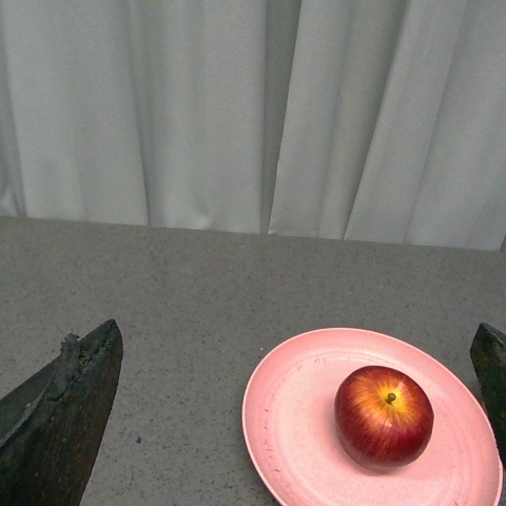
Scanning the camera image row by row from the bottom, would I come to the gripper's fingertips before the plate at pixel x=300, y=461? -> No
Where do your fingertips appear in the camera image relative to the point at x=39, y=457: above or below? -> Above
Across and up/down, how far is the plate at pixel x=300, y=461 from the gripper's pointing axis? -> Right by 3.0cm and down by 26.7cm
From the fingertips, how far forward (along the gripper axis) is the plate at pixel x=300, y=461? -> About 14.9cm
